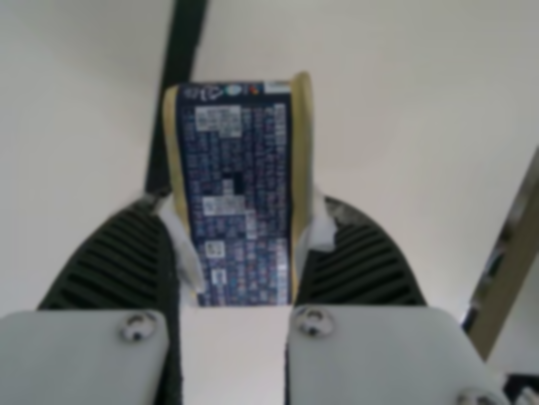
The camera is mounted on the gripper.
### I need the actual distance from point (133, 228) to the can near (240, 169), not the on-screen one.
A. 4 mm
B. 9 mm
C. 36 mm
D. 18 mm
C. 36 mm

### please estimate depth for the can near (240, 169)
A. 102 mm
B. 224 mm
A. 102 mm

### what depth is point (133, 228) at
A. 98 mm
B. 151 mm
A. 98 mm

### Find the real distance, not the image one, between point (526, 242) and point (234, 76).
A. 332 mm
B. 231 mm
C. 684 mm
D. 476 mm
A. 332 mm

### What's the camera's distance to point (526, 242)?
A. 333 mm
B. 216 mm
A. 333 mm

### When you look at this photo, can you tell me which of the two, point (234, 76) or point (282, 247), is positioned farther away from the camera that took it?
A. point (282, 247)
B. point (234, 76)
B. point (234, 76)

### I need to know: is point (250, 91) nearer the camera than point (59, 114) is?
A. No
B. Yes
B. Yes

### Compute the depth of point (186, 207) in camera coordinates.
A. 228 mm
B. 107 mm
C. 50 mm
B. 107 mm

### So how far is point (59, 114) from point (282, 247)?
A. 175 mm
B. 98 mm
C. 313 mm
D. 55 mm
A. 175 mm

